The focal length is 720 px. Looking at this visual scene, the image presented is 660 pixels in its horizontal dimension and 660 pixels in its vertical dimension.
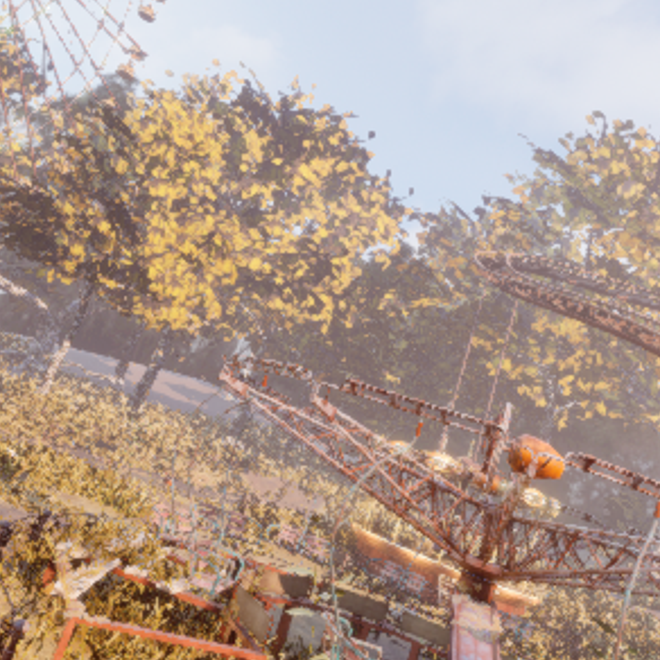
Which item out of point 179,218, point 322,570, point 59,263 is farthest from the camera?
point 179,218

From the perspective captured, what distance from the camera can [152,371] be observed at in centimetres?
5792

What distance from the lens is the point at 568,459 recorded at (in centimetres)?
776

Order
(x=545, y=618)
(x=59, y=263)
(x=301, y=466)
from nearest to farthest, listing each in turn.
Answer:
(x=545, y=618)
(x=59, y=263)
(x=301, y=466)

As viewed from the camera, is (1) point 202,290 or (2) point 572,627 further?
(1) point 202,290

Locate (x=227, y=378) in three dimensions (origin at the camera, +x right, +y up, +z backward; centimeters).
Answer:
(-156, -62, -1106)

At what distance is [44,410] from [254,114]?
2876 cm

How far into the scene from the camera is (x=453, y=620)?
1109cm

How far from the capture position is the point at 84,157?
130 feet

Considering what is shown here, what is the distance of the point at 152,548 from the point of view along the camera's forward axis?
12902mm

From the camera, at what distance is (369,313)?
7933cm

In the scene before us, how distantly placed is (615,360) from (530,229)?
73.3 feet

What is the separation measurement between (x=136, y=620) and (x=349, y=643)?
4393 mm

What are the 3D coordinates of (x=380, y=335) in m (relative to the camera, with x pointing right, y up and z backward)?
(5.23, 0.15, -78.05)

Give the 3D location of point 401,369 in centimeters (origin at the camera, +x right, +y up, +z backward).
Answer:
(678, -309, -7263)

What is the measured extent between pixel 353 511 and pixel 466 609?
37934 millimetres

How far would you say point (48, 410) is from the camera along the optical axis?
38.6m

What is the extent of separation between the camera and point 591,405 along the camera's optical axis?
226 feet

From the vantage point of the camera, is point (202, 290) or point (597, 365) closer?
point (202, 290)

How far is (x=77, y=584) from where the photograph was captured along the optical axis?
938cm

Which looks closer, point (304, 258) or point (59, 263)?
point (59, 263)

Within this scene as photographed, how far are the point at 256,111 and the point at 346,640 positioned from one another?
5393 cm

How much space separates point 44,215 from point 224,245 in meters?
9.97
